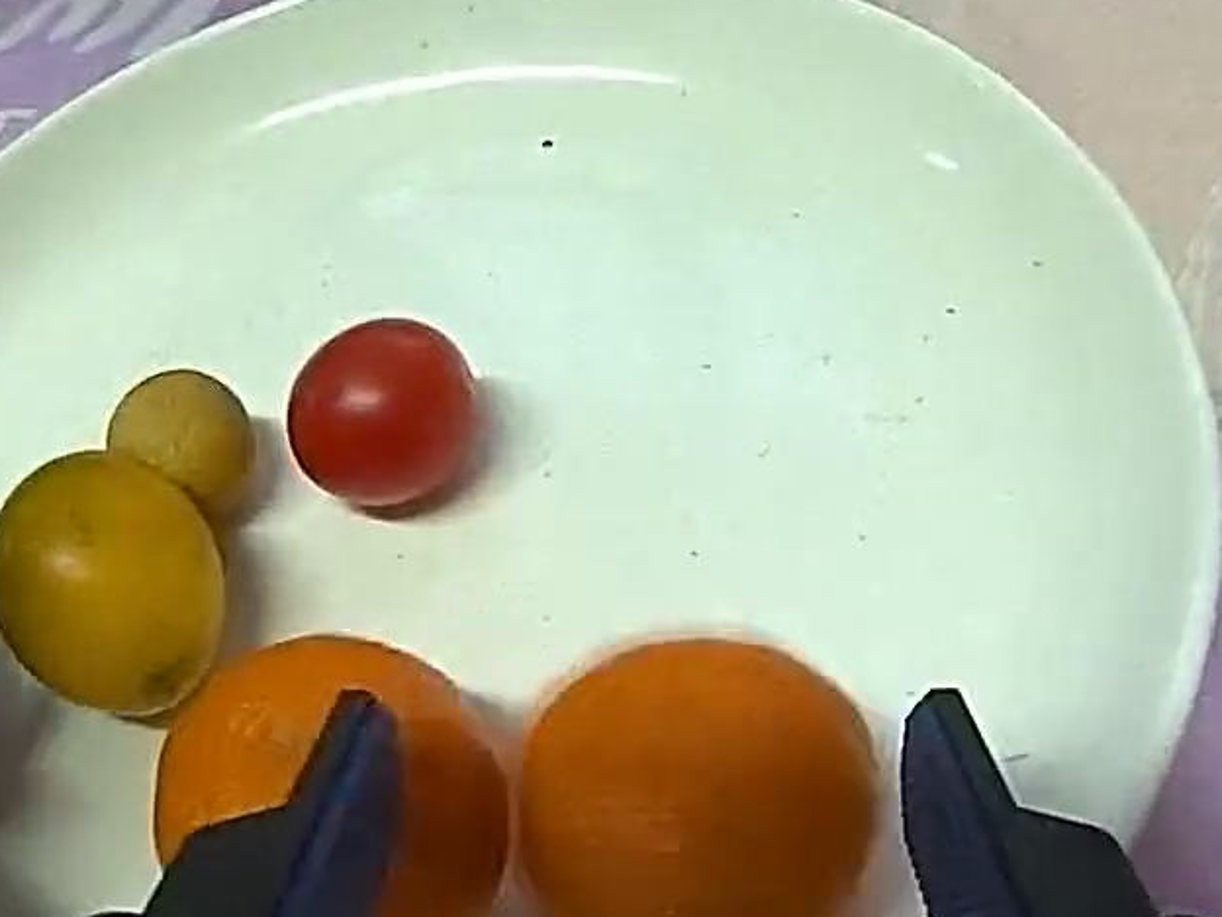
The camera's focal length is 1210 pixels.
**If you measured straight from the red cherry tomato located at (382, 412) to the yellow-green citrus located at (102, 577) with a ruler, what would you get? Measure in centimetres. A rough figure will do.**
Around 5 cm, point to point.

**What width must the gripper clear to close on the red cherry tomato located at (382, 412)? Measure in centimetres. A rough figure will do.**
Around 3 cm across.

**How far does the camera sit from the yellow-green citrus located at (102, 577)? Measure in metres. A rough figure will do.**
Estimated at 0.16 m.

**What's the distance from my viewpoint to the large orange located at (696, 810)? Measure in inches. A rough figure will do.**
Roughly 5 in.

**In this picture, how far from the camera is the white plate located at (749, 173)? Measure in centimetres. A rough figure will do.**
Roughly 23 cm from the viewpoint.

